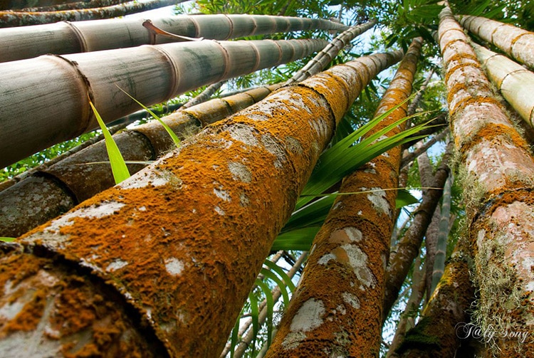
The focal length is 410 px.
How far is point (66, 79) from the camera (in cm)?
66.7
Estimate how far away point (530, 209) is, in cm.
61.2
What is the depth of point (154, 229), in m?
0.44
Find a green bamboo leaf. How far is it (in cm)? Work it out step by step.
Pixel: (112, 151)
Opposite edges: (90, 100), (124, 179)
Span in pixels = sqrt((124 - 90)**2 + (179 - 100)**2) = 86 px
Actual span ~ 14.0 cm
Distance from the camera = focal length * actual span / span in pixels = 410 * 14.0 / 86 = 66.7 cm
